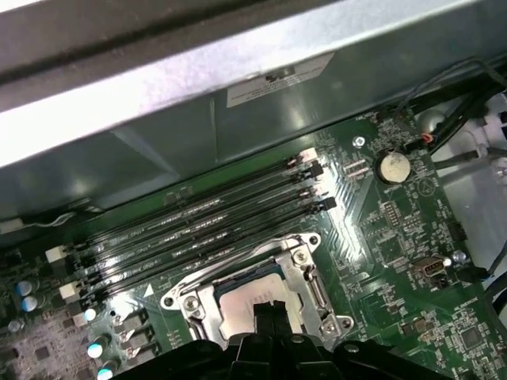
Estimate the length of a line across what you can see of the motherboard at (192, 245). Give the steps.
Actual size ≈ 27.6 cm
Opposite edges: (18, 246), (465, 245)
Size in pixels = sqrt((465 - 18)^2 + (246 - 245)^2) = 447 px
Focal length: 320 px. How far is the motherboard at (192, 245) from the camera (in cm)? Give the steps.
Depth = focal length * actual size / size in pixels = 320 * 27.6 / 447 = 19.8 cm
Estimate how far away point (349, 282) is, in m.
0.197
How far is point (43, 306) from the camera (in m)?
0.177
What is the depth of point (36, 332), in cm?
17.5
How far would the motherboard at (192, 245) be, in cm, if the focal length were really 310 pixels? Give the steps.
Depth = focal length * actual size / size in pixels = 310 * 27.6 / 447 = 19.1 cm
